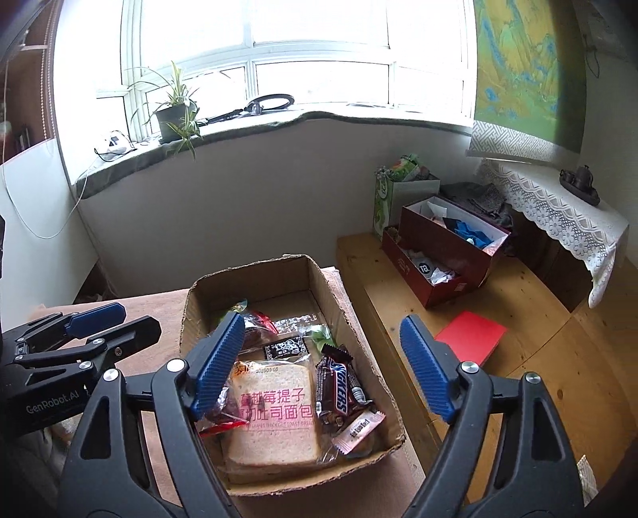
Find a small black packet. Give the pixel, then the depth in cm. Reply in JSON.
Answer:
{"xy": [285, 349], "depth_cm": 26.5}

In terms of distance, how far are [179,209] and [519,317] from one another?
111.6 centimetres

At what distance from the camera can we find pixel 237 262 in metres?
0.86

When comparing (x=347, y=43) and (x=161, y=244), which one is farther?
(x=347, y=43)

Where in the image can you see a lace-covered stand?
[558, 215]

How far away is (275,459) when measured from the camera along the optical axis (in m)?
0.14

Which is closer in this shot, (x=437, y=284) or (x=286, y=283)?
(x=286, y=283)

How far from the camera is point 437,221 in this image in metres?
0.69

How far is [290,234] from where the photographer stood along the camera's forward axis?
33.78 inches

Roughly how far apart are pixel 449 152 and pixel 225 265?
95.8cm

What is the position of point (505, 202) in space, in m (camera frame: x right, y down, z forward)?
(0.710, -0.190, 0.736)

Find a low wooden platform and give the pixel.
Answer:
[538, 359]

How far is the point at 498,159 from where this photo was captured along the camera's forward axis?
2.694 ft

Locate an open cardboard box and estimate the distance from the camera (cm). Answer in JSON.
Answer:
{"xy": [255, 287], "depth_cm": 32.9}

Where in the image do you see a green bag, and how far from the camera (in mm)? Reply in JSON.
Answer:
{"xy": [395, 191], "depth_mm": 731}

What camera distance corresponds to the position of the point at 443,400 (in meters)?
0.07

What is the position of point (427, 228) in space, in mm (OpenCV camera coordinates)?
(297, -64, 636)

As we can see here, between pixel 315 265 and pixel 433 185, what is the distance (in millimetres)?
636

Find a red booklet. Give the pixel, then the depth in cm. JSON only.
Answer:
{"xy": [471, 337], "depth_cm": 47.8}

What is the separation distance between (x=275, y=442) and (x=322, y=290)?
183 millimetres

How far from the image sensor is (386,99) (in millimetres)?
1354

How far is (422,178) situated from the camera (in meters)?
0.75

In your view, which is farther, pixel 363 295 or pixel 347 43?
pixel 347 43
